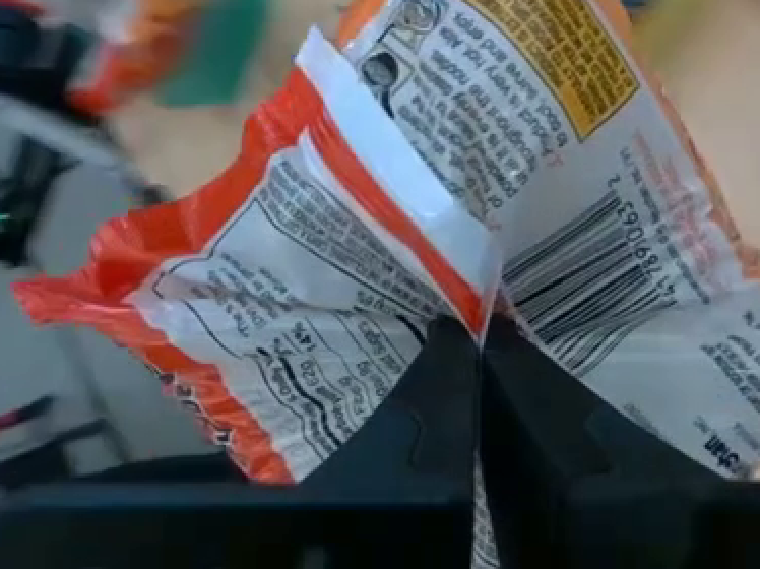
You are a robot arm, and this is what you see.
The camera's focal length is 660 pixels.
Splitting the image down the middle, would the right piece hold less or more of the barcode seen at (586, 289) than the left piece?
A: less
B: more
Answer: B
Would the barcode have to move rightward in the picture to reach its centre?
A: no
B: yes
Answer: A
Looking from the bottom of the picture upward, is the orange Maruchan noodle packet seen at (468, 177) seen earlier than the barcode?
A: no
B: yes
Answer: A
